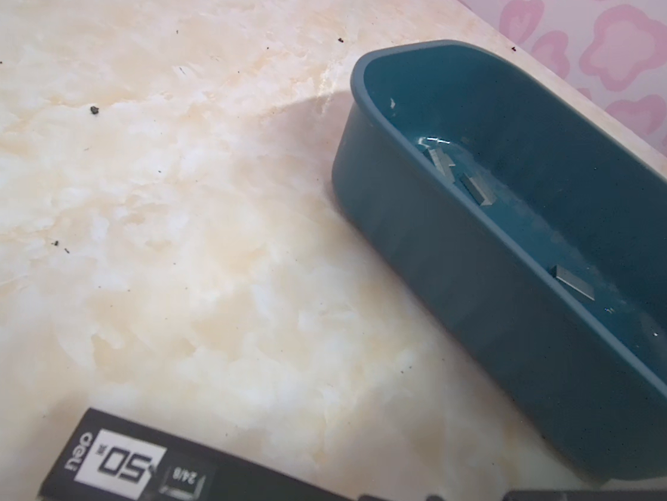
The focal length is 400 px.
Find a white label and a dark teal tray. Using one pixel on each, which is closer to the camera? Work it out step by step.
White label: at (119, 464), depth ~ 10.7 cm
Dark teal tray: at (660, 360), depth ~ 24.2 cm
Comparison: 10.7 < 24.2
Closer: white label
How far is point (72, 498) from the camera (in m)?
0.102
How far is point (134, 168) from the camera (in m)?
0.215
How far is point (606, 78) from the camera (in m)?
0.510
